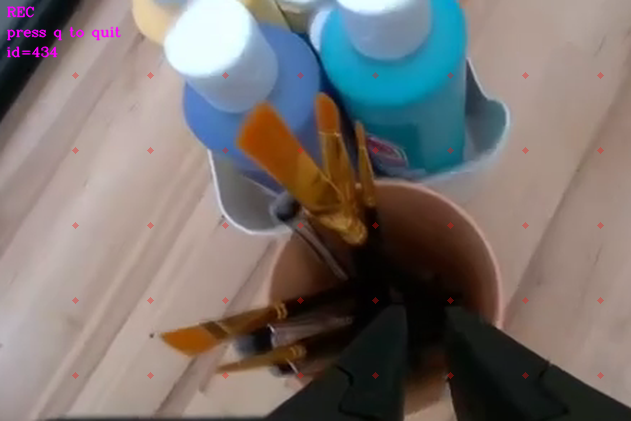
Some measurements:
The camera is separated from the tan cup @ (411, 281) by 159 millimetres.
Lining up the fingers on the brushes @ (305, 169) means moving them 31 millimetres left and 34 millimetres up.
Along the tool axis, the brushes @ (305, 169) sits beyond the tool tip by 25 millimetres.
